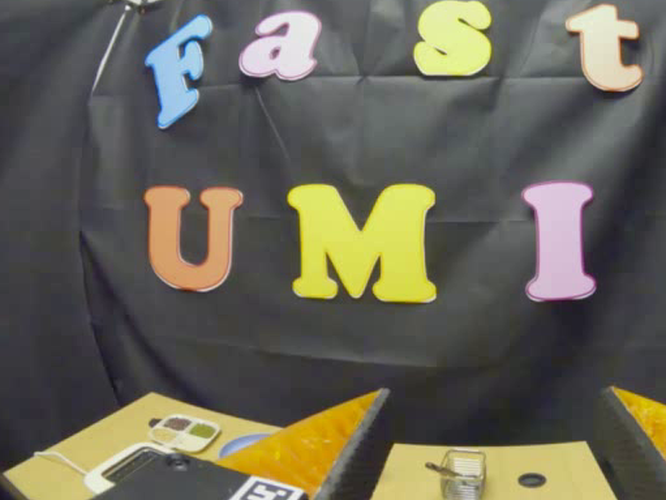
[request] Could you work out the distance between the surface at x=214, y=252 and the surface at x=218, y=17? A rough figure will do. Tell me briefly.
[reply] Just about 80 centimeters.
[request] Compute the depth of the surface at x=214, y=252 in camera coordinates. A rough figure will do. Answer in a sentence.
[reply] It's roughly 112 centimeters from the lens.
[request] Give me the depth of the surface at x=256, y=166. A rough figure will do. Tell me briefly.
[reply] Around 108 centimeters.
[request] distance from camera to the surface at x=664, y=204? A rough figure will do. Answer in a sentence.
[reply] I'd say 73 centimeters.
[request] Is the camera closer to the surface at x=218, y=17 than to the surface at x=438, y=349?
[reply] no
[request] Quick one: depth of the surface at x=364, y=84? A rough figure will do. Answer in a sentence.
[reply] Its depth is about 96 centimeters.
